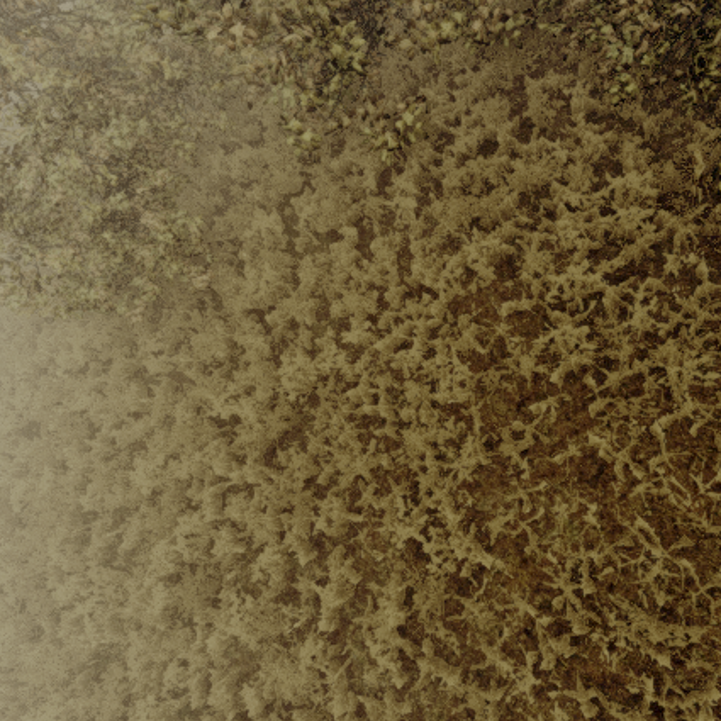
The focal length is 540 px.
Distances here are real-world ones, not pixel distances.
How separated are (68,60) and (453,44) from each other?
5.72m

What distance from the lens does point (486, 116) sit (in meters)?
7.09

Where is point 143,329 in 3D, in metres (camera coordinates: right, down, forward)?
(-3.79, -0.59, 9.55)

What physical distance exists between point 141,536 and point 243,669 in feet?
8.20

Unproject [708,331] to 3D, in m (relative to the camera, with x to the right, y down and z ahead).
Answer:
(3.76, -0.34, 5.80)

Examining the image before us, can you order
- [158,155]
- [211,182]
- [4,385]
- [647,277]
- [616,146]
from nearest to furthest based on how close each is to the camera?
[647,277], [616,146], [158,155], [211,182], [4,385]

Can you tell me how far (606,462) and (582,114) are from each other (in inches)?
172

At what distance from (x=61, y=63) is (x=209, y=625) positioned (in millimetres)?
8224

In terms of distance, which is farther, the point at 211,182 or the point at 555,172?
the point at 211,182

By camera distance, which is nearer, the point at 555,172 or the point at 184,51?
the point at 555,172

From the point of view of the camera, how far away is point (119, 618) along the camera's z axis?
8.67 meters

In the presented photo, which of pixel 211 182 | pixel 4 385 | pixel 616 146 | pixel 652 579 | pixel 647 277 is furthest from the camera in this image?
pixel 4 385

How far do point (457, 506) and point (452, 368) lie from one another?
5.43ft

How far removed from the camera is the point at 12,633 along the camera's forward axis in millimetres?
9044

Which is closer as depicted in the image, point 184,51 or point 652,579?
point 652,579

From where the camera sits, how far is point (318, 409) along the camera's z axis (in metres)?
7.27

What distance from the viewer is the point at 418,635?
6.59 m

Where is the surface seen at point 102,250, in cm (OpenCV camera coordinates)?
(-368, -161, 768)

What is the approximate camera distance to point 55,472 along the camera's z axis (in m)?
9.86

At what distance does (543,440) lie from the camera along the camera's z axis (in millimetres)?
6079

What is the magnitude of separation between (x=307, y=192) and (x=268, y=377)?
10.1 ft

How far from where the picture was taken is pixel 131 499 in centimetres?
858

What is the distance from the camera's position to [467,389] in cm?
684
